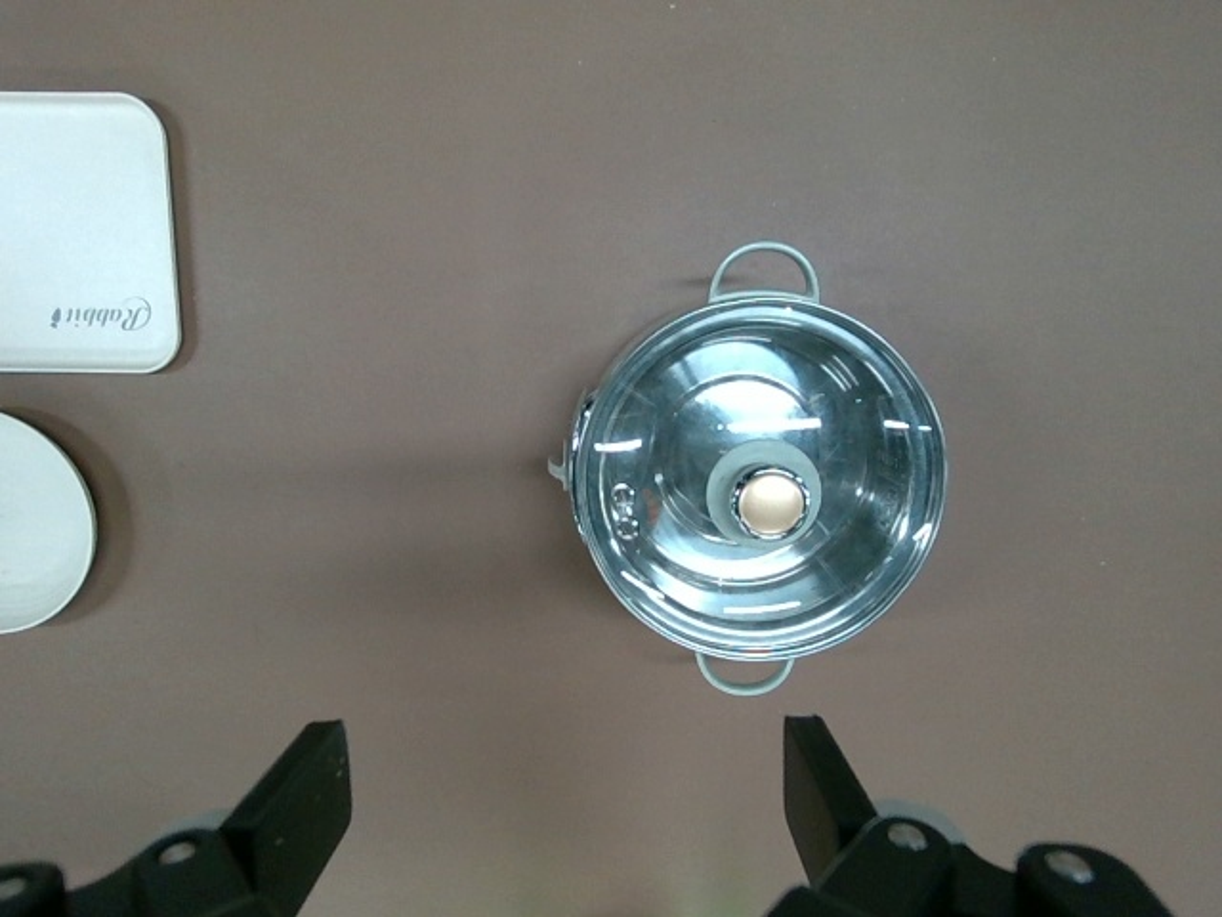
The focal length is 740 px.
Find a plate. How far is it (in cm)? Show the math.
Pixel: (48, 526)
Edge pixels: (47, 440), (47, 619)
Size in pixels = 619 - 440 = 179 px
Real size ≈ 15.9 cm
Distance from the camera = focal length · real size / size in pixels = 740 · 15.9 / 179 = 65.7 cm
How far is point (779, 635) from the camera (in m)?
0.509
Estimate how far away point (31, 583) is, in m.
0.648
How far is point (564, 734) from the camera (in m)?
0.655
